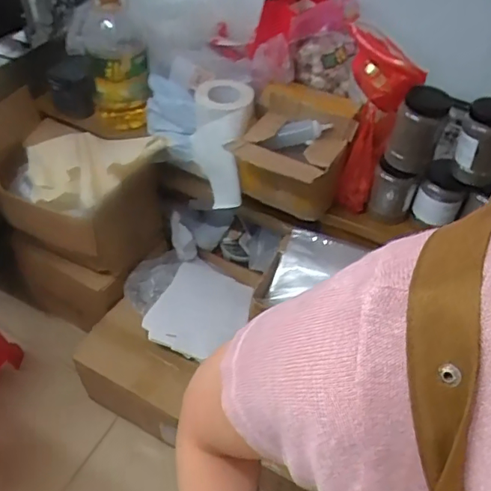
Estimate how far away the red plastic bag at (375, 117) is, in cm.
107.0
